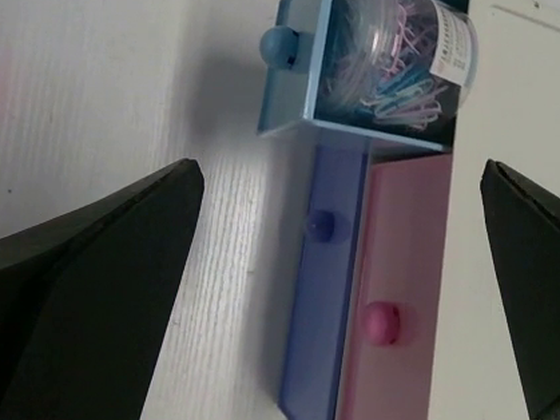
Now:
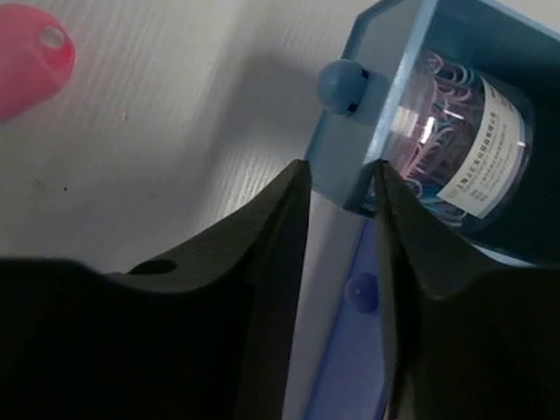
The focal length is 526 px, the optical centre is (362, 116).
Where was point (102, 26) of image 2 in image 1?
[10, 44]
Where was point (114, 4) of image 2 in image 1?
[17, 24]
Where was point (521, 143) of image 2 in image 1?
moved
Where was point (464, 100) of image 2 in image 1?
moved
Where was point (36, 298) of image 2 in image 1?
on the gripper
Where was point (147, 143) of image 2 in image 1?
[75, 137]
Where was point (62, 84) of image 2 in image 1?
out of view
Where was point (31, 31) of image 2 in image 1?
out of view
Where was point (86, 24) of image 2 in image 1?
out of view
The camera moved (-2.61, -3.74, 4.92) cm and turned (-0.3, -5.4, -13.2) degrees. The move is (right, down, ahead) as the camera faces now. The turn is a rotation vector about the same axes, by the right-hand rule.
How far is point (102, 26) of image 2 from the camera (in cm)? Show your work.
Same point in image 1: (10, 44)
Lens distortion: small
With the camera's turn undone = (10, 44) rotated by (0.3, 5.4, 13.2) degrees = (101, -24)
Disparity in y = -24 − 26 = -50 px
Pixels from centre = -24 − 116 = -140 px
Depth = (focal length × move down − pixels from centre × move ahead) / disparity = (526 × (-3.74) − (-140) × 4.92) / (-50) = (-1967.24 − (-688.8)) / (-50) = -1278.44 / (-50) = 25.6 cm
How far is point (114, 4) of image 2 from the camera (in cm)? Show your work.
Same point in image 1: (17, 24)
Lens distortion: small
With the camera's turn undone = (17, 24) rotated by (0.3, 5.4, 13.2) degrees = (111, -41)
Disparity in y = -41 − 4 = -45 px
Pixels from centre = -41 − 116 = -157 px
Depth = (focal length × move down − pixels from centre × move ahead) / disparity = (526 × (-3.74) − (-157) × 4.92) / (-45) = (-1967.24 − (-772.44)) / (-45) = -1194.8 / (-45) = 26.6 cm
